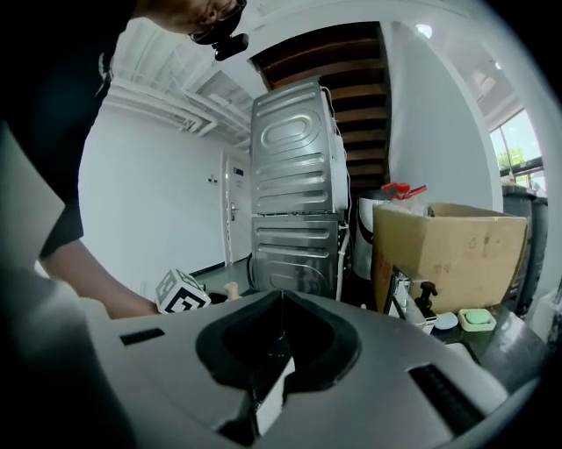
Looking at this photo, what's the depth of the spot at (335,187)?
1: 0.6 metres 2: 0.9 metres
Answer: 1
the spot at (346,143) vs the spot at (200,224), which is further away
1: the spot at (200,224) 2: the spot at (346,143)
Answer: 1
Where along the depth axis is the spot at (187,266), counting from the camera?
1: 1.7 metres 2: 3.0 metres
Answer: 1
Work out how far the spot at (317,193) is from the camera's viewpoint.
1: 0.9 metres 2: 0.6 metres
Answer: 2
What's the distance to the spot at (212,154) from the camera position?
1: 2.0 metres 2: 2.9 metres
Answer: 1
Tell me if the spot at (229,272) is nearer to the camera than 1 metre.
1: Yes 2: No
Answer: 2
